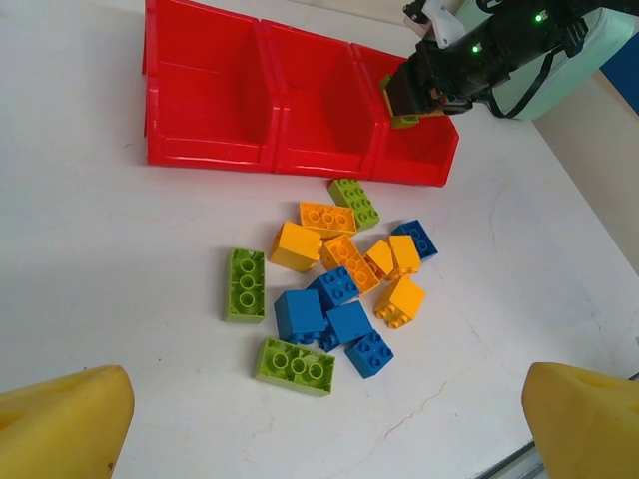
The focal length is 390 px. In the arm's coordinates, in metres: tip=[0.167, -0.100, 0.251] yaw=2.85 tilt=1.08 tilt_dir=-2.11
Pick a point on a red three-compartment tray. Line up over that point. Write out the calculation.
Red three-compartment tray: pixel (250, 94)
Where the gripper would land: (186, 454)
Error right in the image: about 0.002 m
Error up in the image: about 0.352 m
Image right, in the arm's axes = (cos(yaw), sin(yaw)) = (cos(2.85), sin(2.85)) = (-0.958, 0.287)
Image up, in the arm's axes = (-sin(yaw), cos(yaw)) = (-0.287, -0.958)
Move = error right * image right + error up * image up = 0.002 * (-0.958, 0.287) + 0.352 * (-0.287, -0.958) = (-0.103, -0.337) m
Target = tip + move = (0.167, -0.100) + (-0.103, -0.337) = (0.064, -0.437) m
Length of the move = sqrt((-0.103)^2 + (-0.337)^2) = 0.352 m
Already lined up (within 0.02 m)? 0.352 >= 0.02, so no
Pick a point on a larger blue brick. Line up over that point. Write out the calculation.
Larger blue brick: pixel (301, 319)
Where the gripper would land: (186, 454)
Error right in the image: about 0.072 m
Error up in the image: about 0.101 m
Image right, in the arm's axes = (cos(yaw), sin(yaw)) = (cos(2.85), sin(2.85)) = (-0.958, 0.287)
Image up, in the arm's axes = (-sin(yaw), cos(yaw)) = (-0.287, -0.958)
Move = error right * image right + error up * image up = 0.072 * (-0.958, 0.287) + 0.101 * (-0.287, -0.958) = (-0.098, -0.076) m
Target = tip + move = (0.167, -0.100) + (-0.098, -0.076) = (0.069, -0.176) m
Length of the move = sqrt((-0.098)^2 + (-0.076)^2) = 0.124 m
Already lined up (within 0.02 m)? 0.124 >= 0.02, so no
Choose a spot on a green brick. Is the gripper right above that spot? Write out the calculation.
Green brick: pixel (290, 366)
Where the gripper would land: (186, 454)
Error right in the image: about 0.068 m
Error up in the image: about 0.063 m
Image right, in the arm's axes = (cos(yaw), sin(yaw)) = (cos(2.85), sin(2.85)) = (-0.958, 0.287)
Image up, in the arm's axes = (-sin(yaw), cos(yaw)) = (-0.287, -0.958)
Move = error right * image right + error up * image up = 0.068 * (-0.958, 0.287) + 0.063 * (-0.287, -0.958) = (-0.083, -0.041) m
Target = tip + move = (0.167, -0.100) + (-0.083, -0.041) = (0.084, -0.141) m
Length of the move = sqrt((-0.083)^2 + (-0.041)^2) = 0.093 m
Lined up (within 0.02 m)? 0.093 >= 0.02, so no
